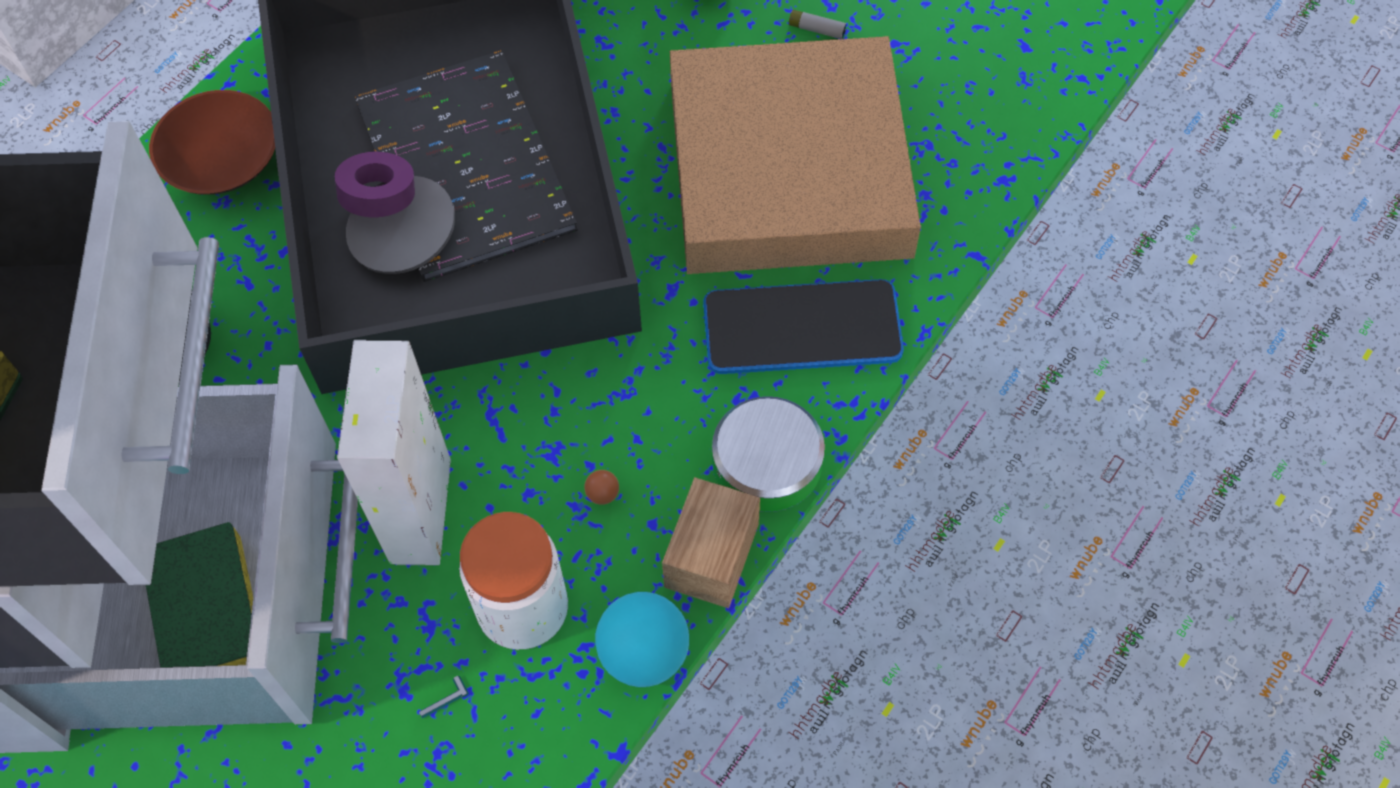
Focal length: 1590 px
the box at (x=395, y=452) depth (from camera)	1.0 m
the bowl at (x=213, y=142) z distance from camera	1.4 m
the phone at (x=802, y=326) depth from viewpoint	1.3 m
